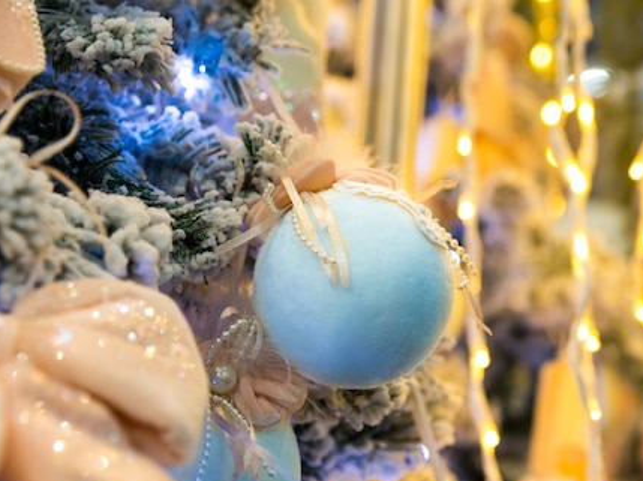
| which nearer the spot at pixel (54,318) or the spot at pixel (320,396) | The spot at pixel (54,318). |
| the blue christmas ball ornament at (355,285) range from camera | 59.3 cm. |
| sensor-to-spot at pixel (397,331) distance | 60.0 cm. |
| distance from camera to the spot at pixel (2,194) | 53.2 cm. |
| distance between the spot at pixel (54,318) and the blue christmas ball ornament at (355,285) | 11.6 cm. |
